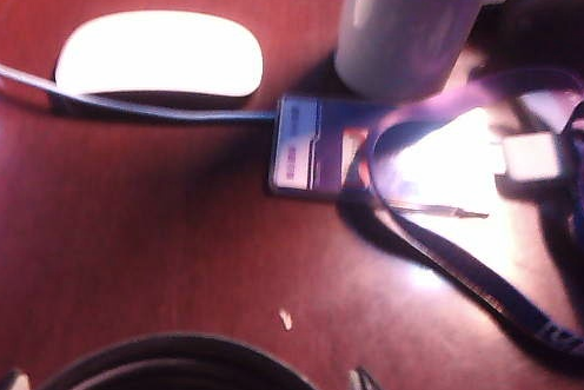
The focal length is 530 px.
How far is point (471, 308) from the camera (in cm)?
22.3
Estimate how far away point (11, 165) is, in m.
0.265
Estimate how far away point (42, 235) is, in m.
0.242
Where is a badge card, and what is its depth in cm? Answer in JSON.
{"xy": [311, 160], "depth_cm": 26.3}
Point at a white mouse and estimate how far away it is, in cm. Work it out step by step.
Position in the image: (159, 54)
Edge pixels: (61, 50), (262, 55)
Apparent size = sqrt((262 - 61)^2 + (55 - 50)^2) = 201 px
Physical size ≈ 11.4 cm
Distance from the camera = focal length * physical size / apparent size = 530 * 11.4 / 201 = 30.1 cm
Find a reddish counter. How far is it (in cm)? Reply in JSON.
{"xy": [126, 243], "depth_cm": 24.0}
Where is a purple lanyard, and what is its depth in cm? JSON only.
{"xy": [492, 290], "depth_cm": 22.1}
